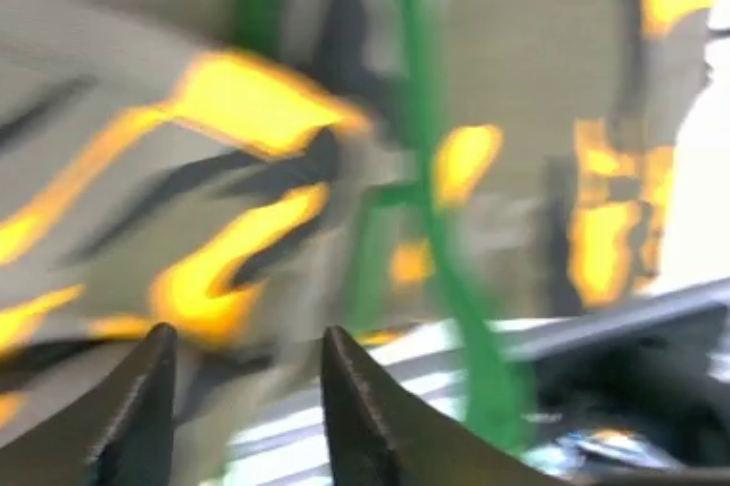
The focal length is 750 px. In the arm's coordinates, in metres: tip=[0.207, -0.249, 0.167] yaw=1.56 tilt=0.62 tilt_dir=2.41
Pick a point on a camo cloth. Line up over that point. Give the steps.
Camo cloth: pixel (128, 140)
Spot straight below the gripper: (118, 205)
Offset right in the image: about 0.005 m
Offset up in the image: about 0.019 m
Image right, in the arm's axes = (cos(yaw), sin(yaw)) = (cos(1.56), sin(1.56)) = (0.011, 1.000)
Image up, in the arm's axes = (-sin(yaw), cos(yaw)) = (-1.000, 0.011)
Move = offset right * image right + offset up * image up = 0.005 * (0.011, 1.000) + 0.019 * (-1.000, 0.011) = (-0.019, 0.005) m
Goal = tip + move = (0.207, -0.249) + (-0.019, 0.005) = (0.188, -0.244) m
Distance to move = sqrt((-0.019)^2 + 0.005^2) = 0.01965 m
Lined up before the move (within 0.02 m)? 0.01965 < 0.02, so yes
